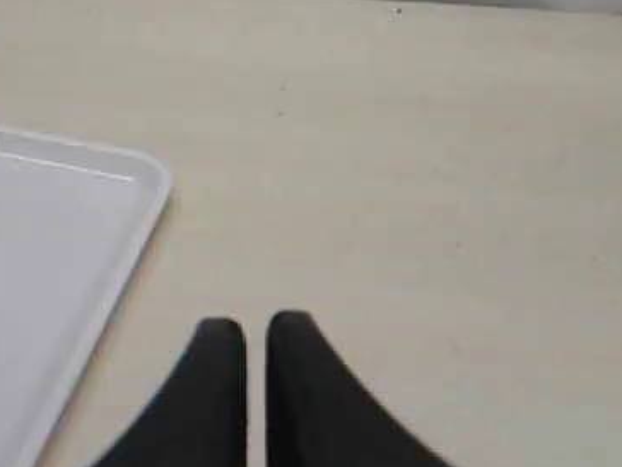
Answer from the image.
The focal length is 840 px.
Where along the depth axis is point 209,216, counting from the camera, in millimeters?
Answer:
Around 447 mm.
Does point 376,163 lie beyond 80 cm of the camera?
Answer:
no
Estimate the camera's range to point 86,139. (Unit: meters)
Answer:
Maybe 0.492 m.
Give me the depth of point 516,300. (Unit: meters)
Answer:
It's about 0.427 m away.
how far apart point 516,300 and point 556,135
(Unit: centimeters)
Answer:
Estimated: 17.2 cm.
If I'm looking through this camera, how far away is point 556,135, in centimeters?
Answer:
I'd say 55.9 cm.
